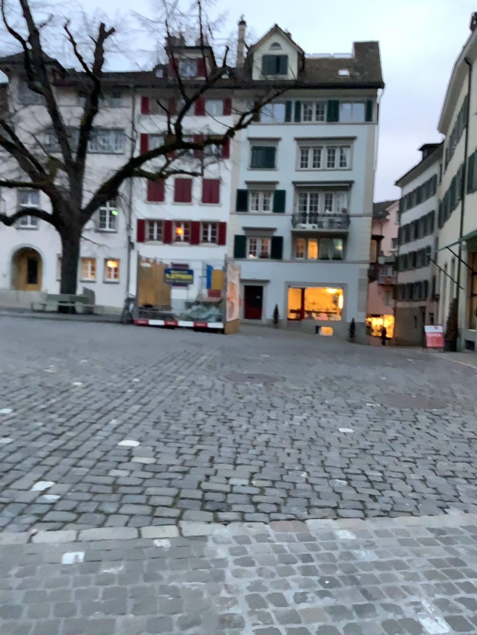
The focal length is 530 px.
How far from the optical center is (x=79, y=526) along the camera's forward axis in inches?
110

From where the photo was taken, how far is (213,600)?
216 cm

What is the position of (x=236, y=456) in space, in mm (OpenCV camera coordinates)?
(-12, 1135, 4129)

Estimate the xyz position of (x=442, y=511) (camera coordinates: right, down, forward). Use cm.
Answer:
(125, 122, 324)

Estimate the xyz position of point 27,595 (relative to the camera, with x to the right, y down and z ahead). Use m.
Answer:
(-0.83, 1.13, 2.11)

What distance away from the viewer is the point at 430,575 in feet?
8.02

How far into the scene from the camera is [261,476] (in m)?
3.71

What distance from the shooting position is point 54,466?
3678mm

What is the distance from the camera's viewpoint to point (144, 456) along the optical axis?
399 centimetres

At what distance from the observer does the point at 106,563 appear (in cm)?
240

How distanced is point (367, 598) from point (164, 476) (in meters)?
1.73

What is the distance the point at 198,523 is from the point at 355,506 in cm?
100

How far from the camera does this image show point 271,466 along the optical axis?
394cm

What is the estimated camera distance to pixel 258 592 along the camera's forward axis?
2225 millimetres
